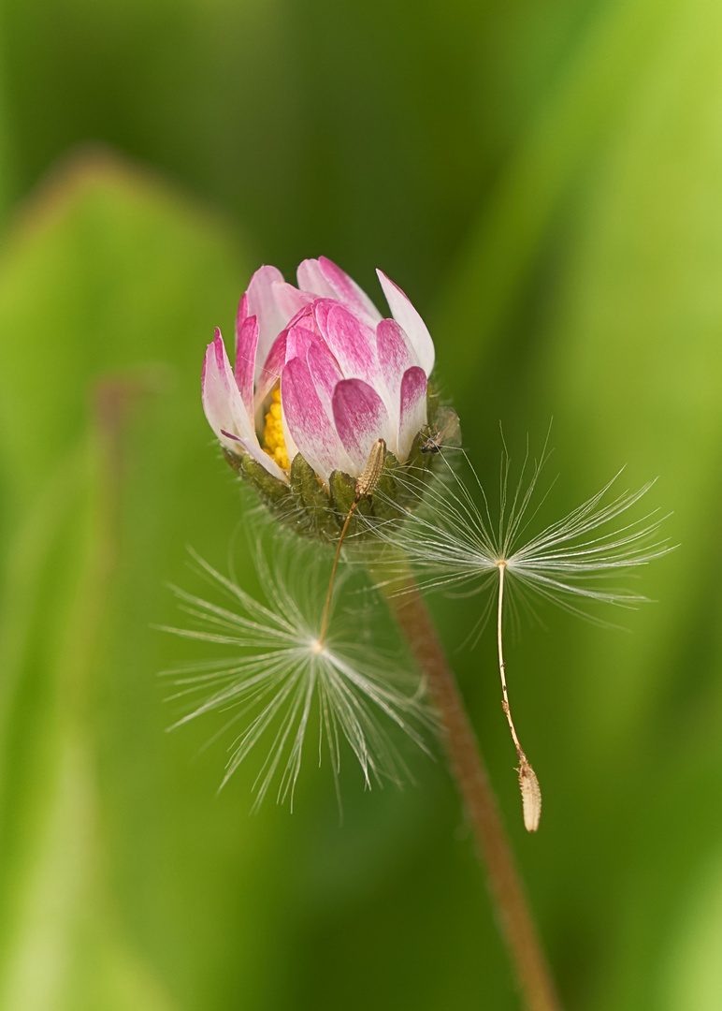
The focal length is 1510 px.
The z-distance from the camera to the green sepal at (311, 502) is 7 centimetres.
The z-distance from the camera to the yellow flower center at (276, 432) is 8 centimetres.
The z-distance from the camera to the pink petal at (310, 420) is 7 centimetres.
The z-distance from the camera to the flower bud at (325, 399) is 7 centimetres.
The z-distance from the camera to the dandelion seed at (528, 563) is 8 centimetres.
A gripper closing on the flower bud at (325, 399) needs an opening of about 1 centimetre.
